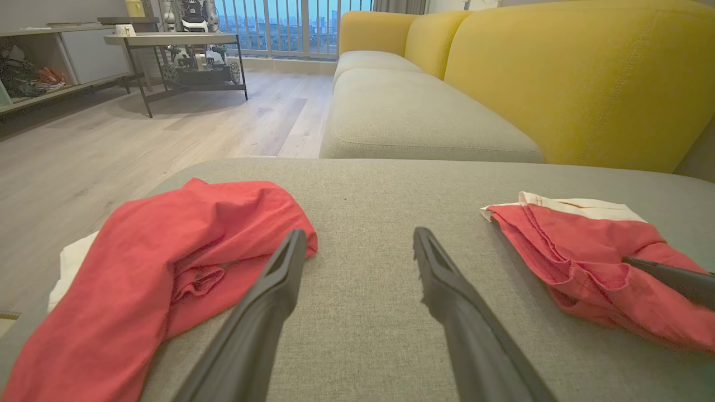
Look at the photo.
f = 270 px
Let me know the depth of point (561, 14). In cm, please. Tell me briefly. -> Around 67.8 centimetres.
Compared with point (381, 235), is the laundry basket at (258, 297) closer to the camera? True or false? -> I can't spot any laundry basket.
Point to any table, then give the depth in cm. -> (168, 41), 149.2 centimetres
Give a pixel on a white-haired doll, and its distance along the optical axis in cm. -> The camera can't see the white-haired doll from here.
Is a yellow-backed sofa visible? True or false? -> True
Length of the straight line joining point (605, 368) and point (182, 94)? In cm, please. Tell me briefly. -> Approximately 263.2 centimetres.
